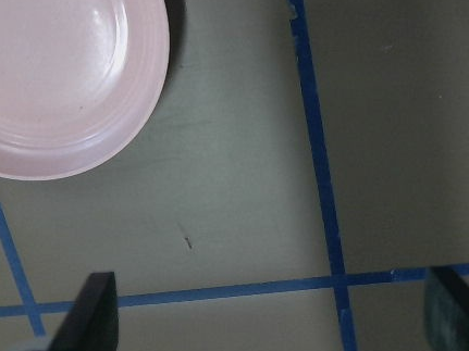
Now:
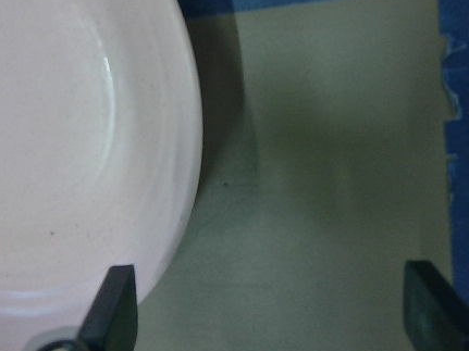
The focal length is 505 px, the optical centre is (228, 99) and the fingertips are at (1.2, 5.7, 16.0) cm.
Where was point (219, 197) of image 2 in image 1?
[178, 73]
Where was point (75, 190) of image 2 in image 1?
[94, 80]
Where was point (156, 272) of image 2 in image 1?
[146, 115]
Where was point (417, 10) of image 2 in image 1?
out of view
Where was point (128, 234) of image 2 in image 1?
[128, 100]
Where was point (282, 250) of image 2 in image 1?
[214, 100]
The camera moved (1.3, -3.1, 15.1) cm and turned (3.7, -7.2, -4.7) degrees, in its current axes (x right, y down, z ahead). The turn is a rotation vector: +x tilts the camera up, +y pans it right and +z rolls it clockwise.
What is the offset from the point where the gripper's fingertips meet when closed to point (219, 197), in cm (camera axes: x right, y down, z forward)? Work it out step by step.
Match in image 1: (178, 73)
Lens distortion: small
Corrected for the turn = (178, 73) rotated by (-3.7, 7.2, 4.7) degrees = (243, 104)
Parallax in y = 104 - 197 = -93 px
Pixels from centre = 104 - 99 = 5 px
Depth = (focal length * move down - pixels from centre * move ahead) / parallax = (505 * (-3.1) - 5 * 15.1) / (-93) = (-1565.5 - 75.5) / (-93) = -1641 / (-93) = 17.6 cm
Right of the camera = (x - centre x) * depth / focal length = (219 - 228) * 17.6 / 505 = -0.3 cm
Down from the camera = (y - centre y) * depth / focal length = (197 - 99) * 17.6 / 505 = 3.4 cm
Offset = (right, down, depth) - fingertips = (-0.3, 3.4, 17.6) - (1.2, 5.7, 16.0) = (-1.5, -2.3, 1.6) cm
If I closed now, would that point be between the fingertips? no
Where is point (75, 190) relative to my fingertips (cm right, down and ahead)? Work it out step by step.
Match in image 1: (94, 80)
Lens distortion: small
Corrected for the turn = (94, 80) rotated by (-3.7, 7.2, 4.7) degrees = (161, 105)
Parallax in x = 161 - 75 = 86 px
Pixels from centre = 161 - 228 = -67 px
Depth = (focal length * move right - pixels from centre * move ahead) / parallax = (505 * 1.3 - (-67) * 15.1) / 86 = (656.5 - (-1011.7)) / 86 = 1668.2 / 86 = 19.4 cm
Right of the camera = (x - centre x) * depth / focal length = (75 - 228) * 19.4 / 505 = -5.9 cm
Down from the camera = (y - centre y) * depth / focal length = (190 - 99) * 19.4 / 505 = 3.5 cm
Offset = (right, down, depth) - fingertips = (-5.9, 3.5, 19.4) - (1.2, 5.7, 16.0) = (-7.1, -2.2, 3.4) cm
If I closed now, would that point be between the fingertips? no
